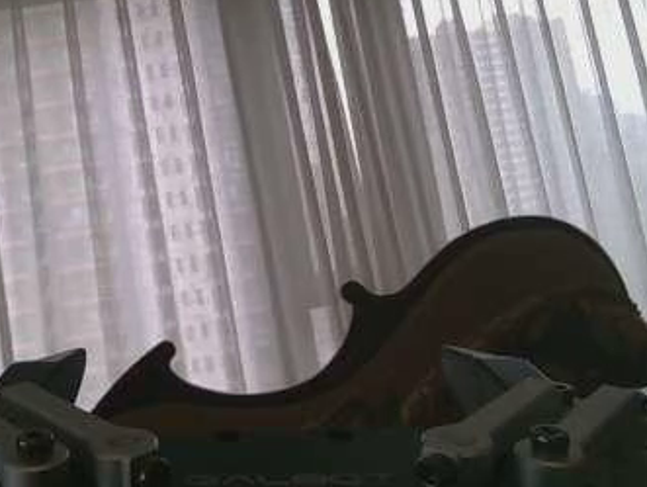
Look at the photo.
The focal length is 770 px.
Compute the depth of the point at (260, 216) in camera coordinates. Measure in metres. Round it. The camera is 2.75 m from the point at (260, 216).
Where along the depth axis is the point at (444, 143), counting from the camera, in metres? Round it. 2.94 m.
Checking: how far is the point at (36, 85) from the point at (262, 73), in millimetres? They're about 822 mm apart.
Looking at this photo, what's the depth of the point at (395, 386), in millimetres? 2147 mm from the camera.
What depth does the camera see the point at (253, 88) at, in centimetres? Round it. The camera is 278 cm from the point at (253, 88).
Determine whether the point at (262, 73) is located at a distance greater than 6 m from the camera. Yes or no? No.
